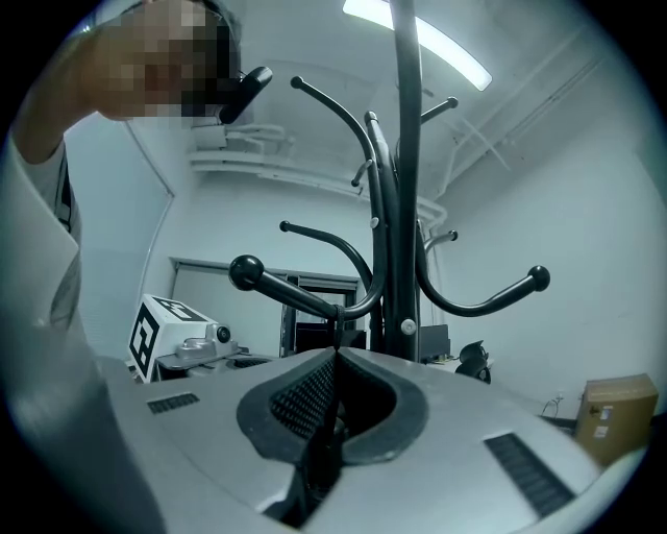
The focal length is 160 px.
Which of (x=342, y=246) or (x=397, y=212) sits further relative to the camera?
(x=342, y=246)

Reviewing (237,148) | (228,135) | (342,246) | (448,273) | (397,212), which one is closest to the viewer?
(397,212)

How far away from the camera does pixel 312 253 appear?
69.05 inches

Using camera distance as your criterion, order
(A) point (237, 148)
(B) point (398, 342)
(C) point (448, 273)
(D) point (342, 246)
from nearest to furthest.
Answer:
(B) point (398, 342), (D) point (342, 246), (A) point (237, 148), (C) point (448, 273)

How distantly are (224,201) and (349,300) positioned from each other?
201.3 cm

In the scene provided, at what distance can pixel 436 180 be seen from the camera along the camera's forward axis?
7.347 ft

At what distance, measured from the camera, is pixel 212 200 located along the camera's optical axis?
1.56 m

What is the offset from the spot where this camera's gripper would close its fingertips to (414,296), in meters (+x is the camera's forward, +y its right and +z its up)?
(0.015, 0.071, 0.028)

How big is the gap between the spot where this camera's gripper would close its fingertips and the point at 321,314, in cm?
1.9

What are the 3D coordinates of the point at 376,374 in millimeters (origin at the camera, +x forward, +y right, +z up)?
(68, 20, -54)

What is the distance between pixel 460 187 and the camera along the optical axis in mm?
1948

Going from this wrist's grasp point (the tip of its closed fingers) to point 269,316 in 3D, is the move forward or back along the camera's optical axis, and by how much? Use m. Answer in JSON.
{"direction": "forward", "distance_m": 1.455}

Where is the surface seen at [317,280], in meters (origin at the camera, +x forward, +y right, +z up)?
(1.824, -0.228, -0.162)

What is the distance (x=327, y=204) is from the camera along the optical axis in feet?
6.47

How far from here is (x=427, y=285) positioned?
13.1 cm

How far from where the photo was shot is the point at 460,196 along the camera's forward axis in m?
1.97

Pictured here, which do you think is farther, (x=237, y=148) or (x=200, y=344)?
(x=237, y=148)

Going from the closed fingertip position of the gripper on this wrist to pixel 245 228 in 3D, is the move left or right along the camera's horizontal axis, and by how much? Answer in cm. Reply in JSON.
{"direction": "left", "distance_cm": 102.2}

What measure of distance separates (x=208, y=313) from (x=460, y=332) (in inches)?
123.92

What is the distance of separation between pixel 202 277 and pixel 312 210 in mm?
1510

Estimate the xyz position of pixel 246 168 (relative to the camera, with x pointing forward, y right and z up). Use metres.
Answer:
(1.494, -1.037, 1.123)

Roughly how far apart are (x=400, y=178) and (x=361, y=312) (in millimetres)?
108

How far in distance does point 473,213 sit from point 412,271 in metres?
2.60

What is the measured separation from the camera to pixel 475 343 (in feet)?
3.43

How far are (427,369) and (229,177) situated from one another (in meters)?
2.51

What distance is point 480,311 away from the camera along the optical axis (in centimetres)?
10.0

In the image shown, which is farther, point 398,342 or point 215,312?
point 215,312
